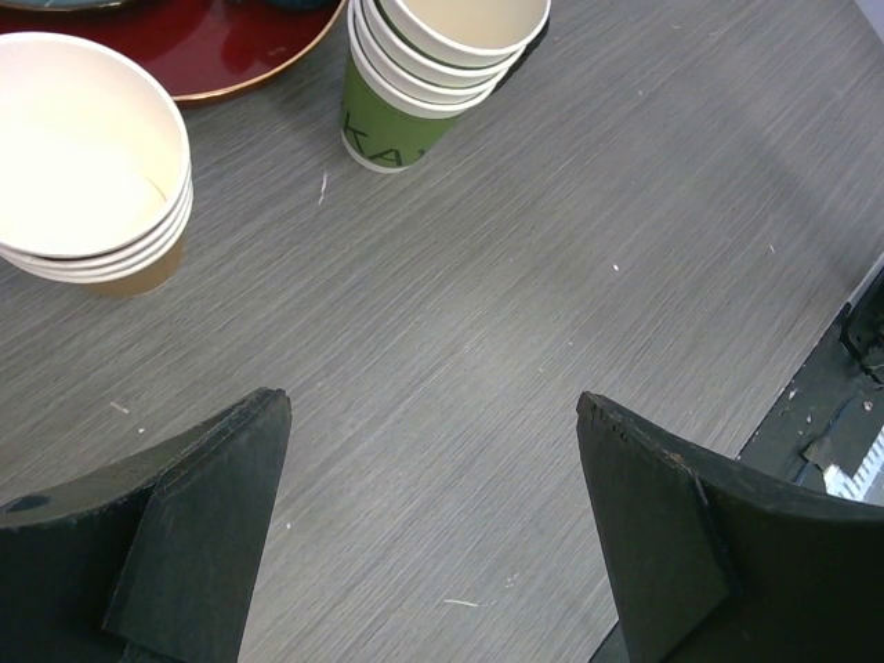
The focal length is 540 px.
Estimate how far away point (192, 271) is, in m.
0.334
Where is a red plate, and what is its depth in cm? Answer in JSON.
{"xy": [210, 49], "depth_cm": 35.7}
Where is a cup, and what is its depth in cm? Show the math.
Pixel: (456, 24)
Opposite edges: (398, 33), (536, 33)
Size in the image = 536 - 398 = 138 px
True size: about 6.4 cm
Depth = focal length * true size / size in the image = 540 * 6.4 / 138 = 25.0 cm
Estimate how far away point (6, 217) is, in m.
0.220
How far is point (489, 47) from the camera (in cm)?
26.4
